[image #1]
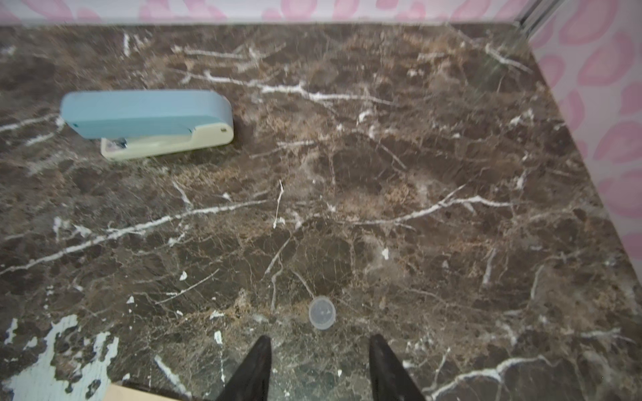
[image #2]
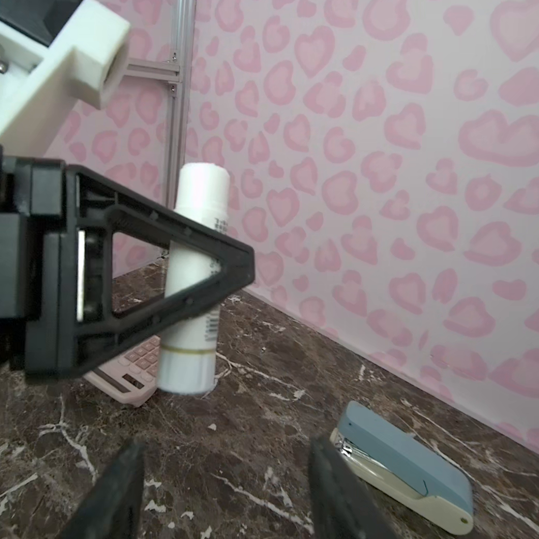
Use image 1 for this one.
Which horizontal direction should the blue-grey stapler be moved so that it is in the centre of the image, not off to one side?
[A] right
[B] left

A

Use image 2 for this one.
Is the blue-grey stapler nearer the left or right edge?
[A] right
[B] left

A

